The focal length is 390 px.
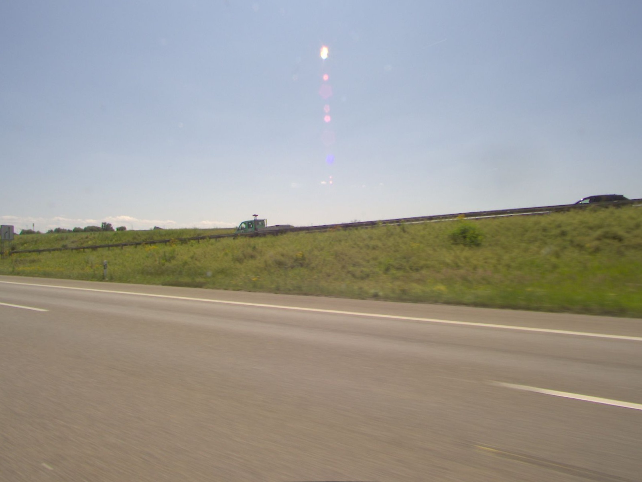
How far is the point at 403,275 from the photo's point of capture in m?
18.7

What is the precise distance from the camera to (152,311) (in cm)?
1029

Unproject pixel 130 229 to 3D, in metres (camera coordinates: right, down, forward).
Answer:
(-30.17, -1.71, 63.21)

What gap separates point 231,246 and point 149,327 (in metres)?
22.6

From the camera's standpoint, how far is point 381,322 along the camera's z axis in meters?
8.71

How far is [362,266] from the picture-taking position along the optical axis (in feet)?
68.4

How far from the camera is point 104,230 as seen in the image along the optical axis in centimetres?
6634

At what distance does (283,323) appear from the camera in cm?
853

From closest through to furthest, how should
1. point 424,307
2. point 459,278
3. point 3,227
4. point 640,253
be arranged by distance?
point 424,307 < point 459,278 < point 640,253 < point 3,227

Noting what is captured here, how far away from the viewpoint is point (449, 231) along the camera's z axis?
21746 millimetres

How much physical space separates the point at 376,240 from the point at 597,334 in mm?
16777

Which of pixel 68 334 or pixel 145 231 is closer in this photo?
pixel 68 334

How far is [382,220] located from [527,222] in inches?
369

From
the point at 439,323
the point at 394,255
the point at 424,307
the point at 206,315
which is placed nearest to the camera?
the point at 439,323

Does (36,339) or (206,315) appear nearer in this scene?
(36,339)

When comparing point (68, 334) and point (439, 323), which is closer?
point (68, 334)

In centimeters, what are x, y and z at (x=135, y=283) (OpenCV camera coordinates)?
(-910, 201, 1948)

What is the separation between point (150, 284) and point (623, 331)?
60.0 ft

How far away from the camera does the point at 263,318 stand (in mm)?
9260

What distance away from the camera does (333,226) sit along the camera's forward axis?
28.6m

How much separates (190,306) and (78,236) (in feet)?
226

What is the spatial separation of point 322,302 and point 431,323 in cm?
434

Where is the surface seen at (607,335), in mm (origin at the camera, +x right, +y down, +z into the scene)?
(5362, 1695, 7203)
